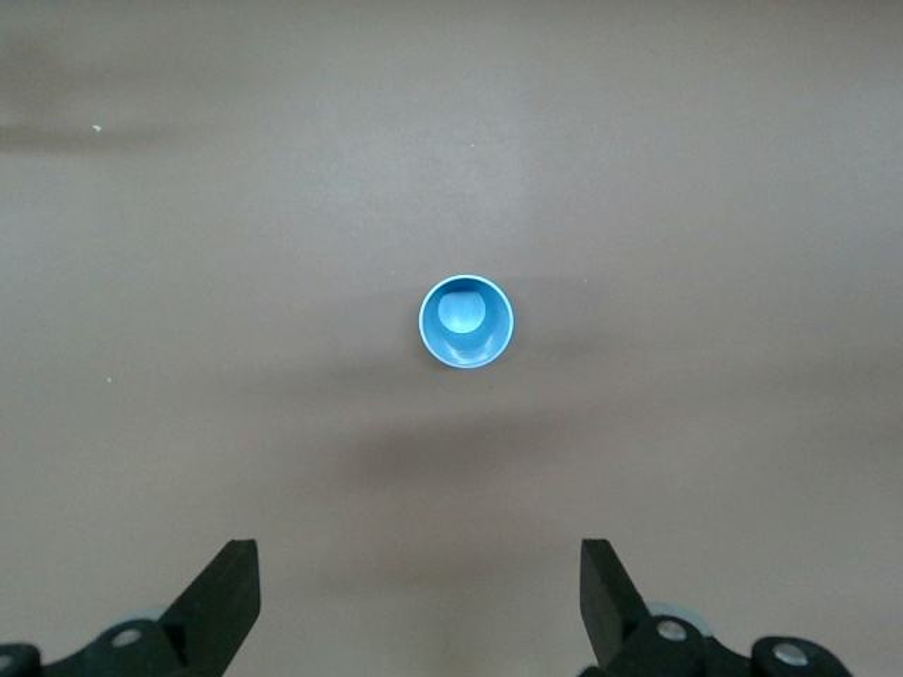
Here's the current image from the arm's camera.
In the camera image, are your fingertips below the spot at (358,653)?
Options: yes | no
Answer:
no
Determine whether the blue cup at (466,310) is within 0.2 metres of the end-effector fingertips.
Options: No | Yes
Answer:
No
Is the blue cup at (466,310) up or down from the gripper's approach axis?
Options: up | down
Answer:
up
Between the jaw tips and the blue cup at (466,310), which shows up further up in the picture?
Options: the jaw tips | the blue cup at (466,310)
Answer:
the blue cup at (466,310)
